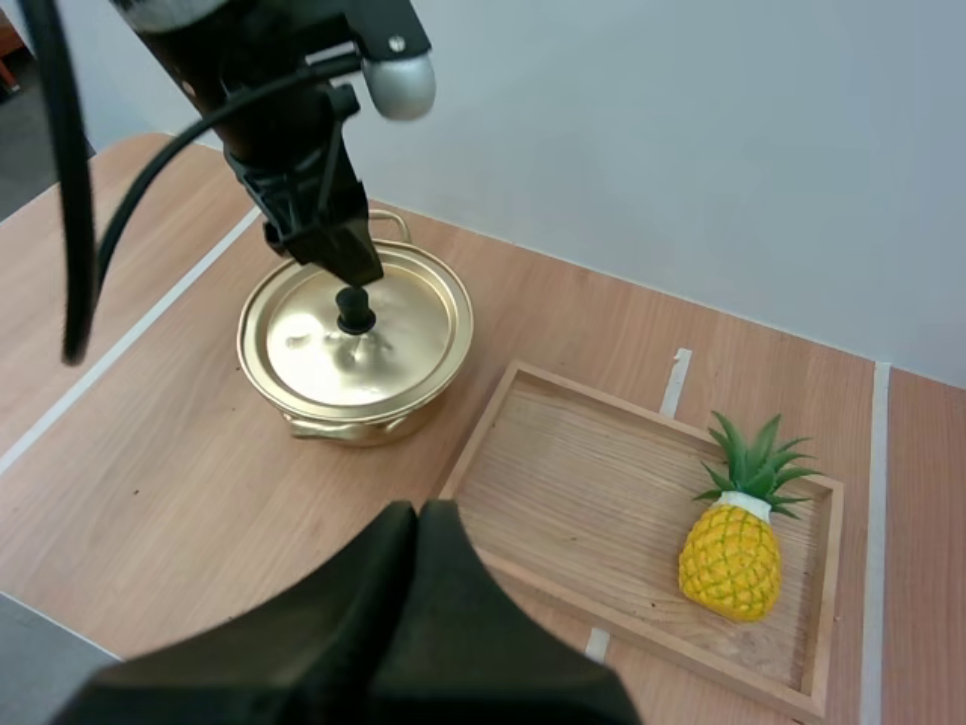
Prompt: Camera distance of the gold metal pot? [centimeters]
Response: 39.9

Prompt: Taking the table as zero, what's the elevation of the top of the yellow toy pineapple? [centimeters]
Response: 7.6

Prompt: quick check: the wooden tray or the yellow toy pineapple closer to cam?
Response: yellow toy pineapple

